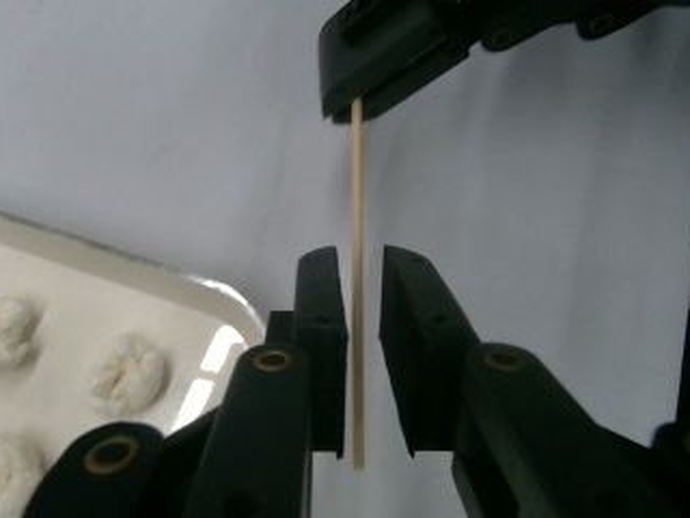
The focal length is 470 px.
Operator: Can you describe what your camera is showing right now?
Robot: My two dark gripper fingers are open on either side of a thin, pale stick, and the far end of the stick meets another black gripper or arm at the top. On the left is part of a glossy white tray holding several round, white, puffy pieces. Everything is above a plain, light grayish surface.
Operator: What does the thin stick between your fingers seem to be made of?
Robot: It looks like it's made of wood or bamboo.
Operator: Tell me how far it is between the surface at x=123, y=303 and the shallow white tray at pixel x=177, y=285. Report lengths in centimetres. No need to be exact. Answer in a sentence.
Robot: The vector from the surface at x=123, y=303 to the shallow white tray at pixel x=177, y=285 has a length of 2 cm.
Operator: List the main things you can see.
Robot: Black gripper fingers, another black gripper or arm, a thin stick, a white tray, white puffy pieces
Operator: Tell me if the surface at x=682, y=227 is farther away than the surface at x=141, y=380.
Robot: Yes.
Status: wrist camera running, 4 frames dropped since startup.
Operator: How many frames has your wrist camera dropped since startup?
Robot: It has dropped 4 frames since startup.
